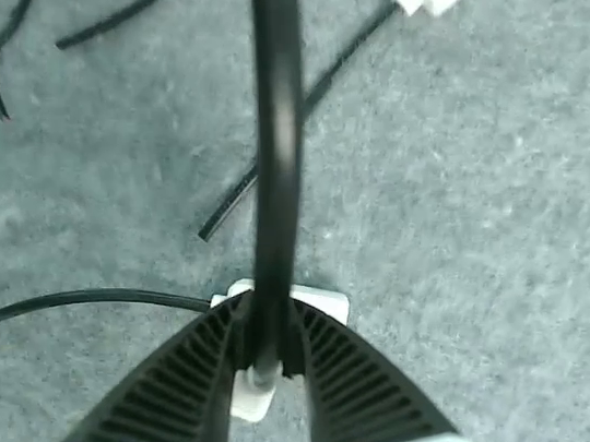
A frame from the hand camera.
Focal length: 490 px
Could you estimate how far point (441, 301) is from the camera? Roughly 20.5 centimeters.
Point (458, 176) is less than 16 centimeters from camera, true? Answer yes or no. no
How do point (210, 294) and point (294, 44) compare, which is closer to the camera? Point (294, 44), by the look of it.
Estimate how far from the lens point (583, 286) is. The depth is 19.9 centimeters.
